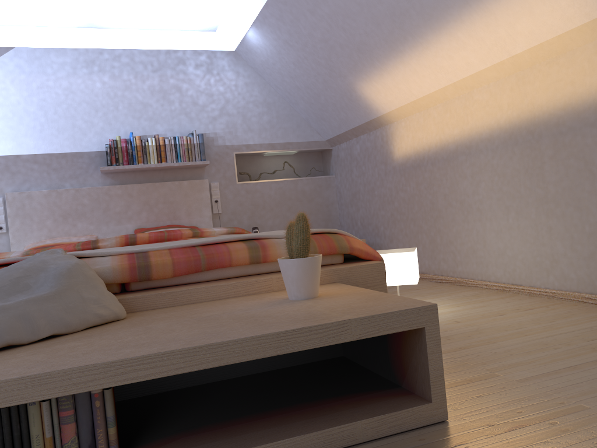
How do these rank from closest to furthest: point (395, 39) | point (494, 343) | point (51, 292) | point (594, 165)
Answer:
point (51, 292)
point (494, 343)
point (594, 165)
point (395, 39)

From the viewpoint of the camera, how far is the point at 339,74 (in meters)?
4.06

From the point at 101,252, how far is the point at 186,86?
10.6 feet

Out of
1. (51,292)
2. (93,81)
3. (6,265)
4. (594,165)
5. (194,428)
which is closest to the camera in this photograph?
(194,428)

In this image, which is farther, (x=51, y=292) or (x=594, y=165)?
(x=594, y=165)

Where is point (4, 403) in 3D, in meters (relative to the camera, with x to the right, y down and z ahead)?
(-0.57, 0.35, 1.00)

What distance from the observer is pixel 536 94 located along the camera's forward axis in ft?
8.95

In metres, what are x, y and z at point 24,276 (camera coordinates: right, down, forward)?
(-0.80, 0.15, 1.50)

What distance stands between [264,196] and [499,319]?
9.76 ft

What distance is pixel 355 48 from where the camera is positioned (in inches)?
143

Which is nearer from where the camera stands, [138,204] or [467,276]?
[467,276]

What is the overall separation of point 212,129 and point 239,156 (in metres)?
0.49

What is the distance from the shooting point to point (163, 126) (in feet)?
15.4

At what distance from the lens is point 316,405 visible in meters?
1.39

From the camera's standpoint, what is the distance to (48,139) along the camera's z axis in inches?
172

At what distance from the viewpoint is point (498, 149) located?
3035 millimetres

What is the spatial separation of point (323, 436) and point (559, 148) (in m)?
2.09

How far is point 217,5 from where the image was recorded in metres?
4.30

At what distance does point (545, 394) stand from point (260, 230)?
146 inches

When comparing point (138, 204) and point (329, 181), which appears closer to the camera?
point (138, 204)

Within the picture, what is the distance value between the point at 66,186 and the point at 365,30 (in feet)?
9.17

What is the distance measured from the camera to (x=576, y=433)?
1199 mm

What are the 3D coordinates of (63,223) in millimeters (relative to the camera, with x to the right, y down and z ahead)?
(-1959, -7, 4305)
